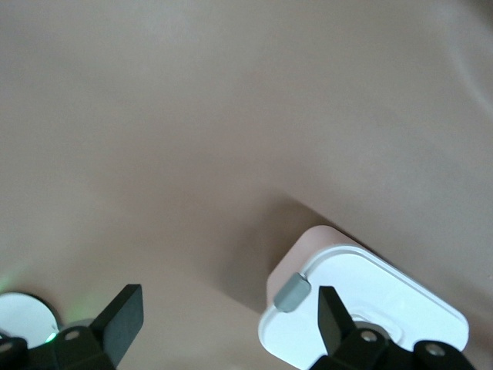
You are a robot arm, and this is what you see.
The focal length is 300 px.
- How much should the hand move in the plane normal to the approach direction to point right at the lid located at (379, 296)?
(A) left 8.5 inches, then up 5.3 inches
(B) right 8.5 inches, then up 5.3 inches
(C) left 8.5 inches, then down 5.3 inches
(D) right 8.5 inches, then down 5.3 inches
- (D) right 8.5 inches, then down 5.3 inches
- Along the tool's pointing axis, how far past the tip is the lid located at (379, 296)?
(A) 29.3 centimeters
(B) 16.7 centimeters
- (A) 29.3 centimeters
